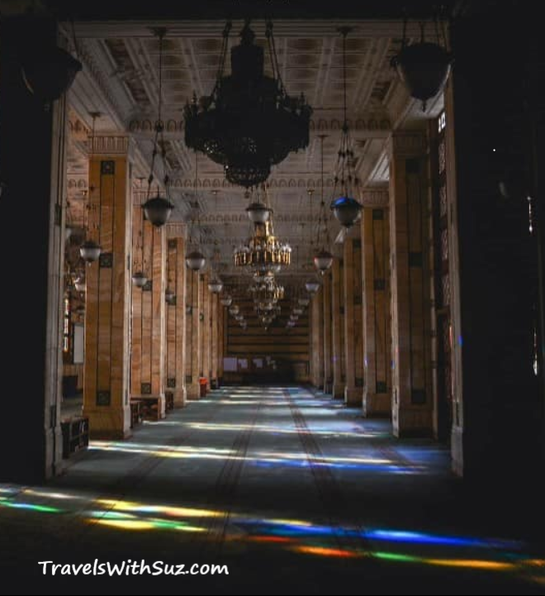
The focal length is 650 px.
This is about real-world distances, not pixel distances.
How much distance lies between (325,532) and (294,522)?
429 millimetres

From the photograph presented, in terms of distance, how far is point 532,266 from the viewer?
7410mm

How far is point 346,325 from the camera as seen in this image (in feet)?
65.9

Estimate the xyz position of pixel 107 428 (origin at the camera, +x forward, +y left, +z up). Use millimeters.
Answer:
(11688, 2965, -2348)

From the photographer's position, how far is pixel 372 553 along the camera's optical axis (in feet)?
15.1

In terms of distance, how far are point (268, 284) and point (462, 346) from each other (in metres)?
17.5

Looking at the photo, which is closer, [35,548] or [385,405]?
[35,548]

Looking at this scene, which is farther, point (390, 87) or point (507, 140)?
point (390, 87)

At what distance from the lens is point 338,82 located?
36.1ft

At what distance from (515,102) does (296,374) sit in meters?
34.4

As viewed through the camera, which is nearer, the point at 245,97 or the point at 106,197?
the point at 245,97

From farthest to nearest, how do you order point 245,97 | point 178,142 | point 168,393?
point 168,393 > point 178,142 > point 245,97

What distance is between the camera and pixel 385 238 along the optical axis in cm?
1595

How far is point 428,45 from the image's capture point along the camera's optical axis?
4.68 meters

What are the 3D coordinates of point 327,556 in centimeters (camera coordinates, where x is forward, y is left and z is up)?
(451, -38, -180)

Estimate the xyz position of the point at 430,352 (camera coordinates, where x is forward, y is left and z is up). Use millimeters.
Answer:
(11812, -2876, -991)

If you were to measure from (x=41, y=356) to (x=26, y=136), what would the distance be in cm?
270

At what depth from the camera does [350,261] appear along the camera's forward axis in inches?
795

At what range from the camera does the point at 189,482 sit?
741 cm

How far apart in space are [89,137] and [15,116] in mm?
4431

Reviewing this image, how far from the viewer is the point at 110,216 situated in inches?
479

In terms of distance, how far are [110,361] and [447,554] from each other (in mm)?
8517

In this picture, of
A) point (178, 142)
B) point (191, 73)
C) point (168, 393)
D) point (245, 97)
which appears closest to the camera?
point (245, 97)
